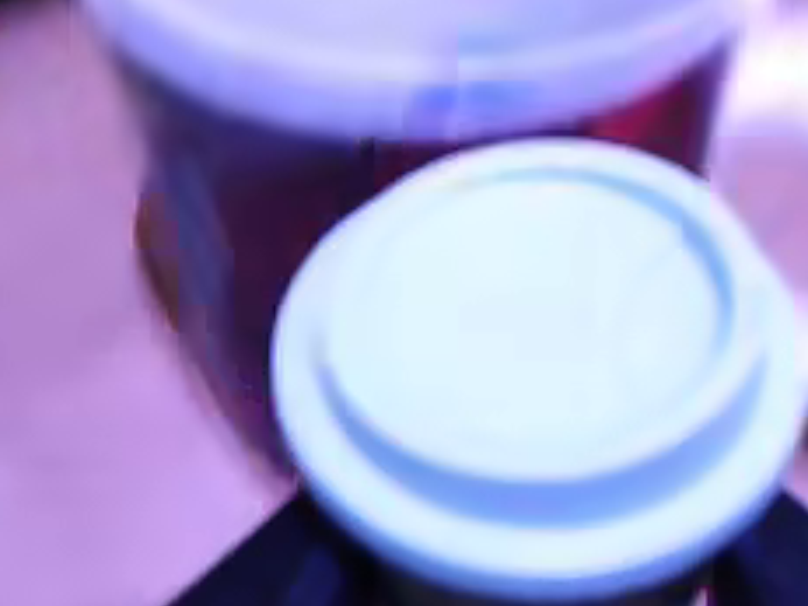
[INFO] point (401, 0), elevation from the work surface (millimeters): 37
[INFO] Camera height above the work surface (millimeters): 178
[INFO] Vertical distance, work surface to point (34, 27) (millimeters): 0
